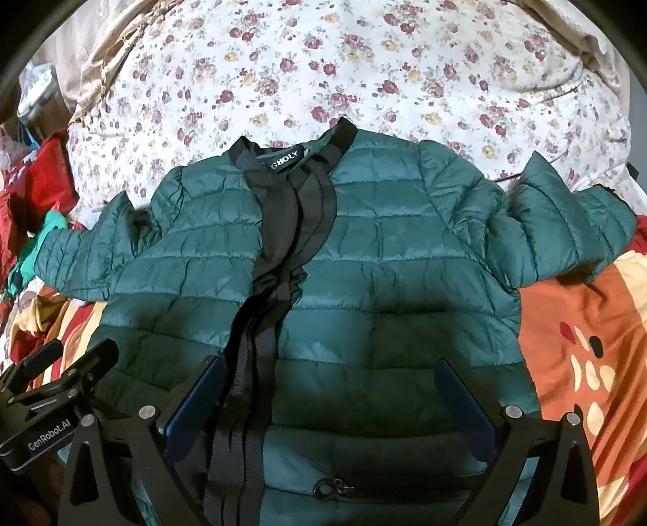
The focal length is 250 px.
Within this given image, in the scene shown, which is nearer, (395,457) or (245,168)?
(395,457)

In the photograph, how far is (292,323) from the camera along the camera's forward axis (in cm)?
19.1

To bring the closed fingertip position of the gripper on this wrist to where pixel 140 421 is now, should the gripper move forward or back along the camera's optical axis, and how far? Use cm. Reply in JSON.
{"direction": "back", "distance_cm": 7.4}

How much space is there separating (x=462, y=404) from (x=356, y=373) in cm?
8.9

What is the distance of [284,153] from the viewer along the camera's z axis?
0.28m

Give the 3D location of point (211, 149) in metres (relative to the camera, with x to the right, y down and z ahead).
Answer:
(-0.190, -0.227, 0.338)

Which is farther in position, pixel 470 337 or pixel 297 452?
pixel 470 337

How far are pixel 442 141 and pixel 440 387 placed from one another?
33.9 centimetres

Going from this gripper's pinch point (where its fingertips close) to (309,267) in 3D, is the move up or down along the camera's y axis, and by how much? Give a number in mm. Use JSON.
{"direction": "up", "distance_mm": 54}

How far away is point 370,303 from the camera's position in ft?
0.65

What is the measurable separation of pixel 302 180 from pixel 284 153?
0.05m

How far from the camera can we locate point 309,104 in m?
0.29

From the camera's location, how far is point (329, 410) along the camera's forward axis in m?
0.14

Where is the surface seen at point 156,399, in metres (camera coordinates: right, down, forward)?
(-0.138, 0.092, 0.154)

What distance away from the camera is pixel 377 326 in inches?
7.22

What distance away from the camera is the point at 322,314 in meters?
0.20

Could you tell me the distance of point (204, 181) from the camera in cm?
29.4

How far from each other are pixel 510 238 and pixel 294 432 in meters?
0.21

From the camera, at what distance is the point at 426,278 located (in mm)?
201

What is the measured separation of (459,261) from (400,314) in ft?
0.24

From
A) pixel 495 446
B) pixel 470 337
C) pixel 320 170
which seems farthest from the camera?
pixel 320 170

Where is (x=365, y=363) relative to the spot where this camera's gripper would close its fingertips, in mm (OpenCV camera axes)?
(26, 16, 35)

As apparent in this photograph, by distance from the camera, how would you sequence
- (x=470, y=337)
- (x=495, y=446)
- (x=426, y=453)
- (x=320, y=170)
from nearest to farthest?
(x=495, y=446) → (x=426, y=453) → (x=470, y=337) → (x=320, y=170)

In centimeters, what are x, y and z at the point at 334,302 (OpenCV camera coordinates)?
(0.7, 1.2, 20.3)

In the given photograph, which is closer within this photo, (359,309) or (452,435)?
(452,435)

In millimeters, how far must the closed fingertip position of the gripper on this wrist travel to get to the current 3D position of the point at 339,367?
40
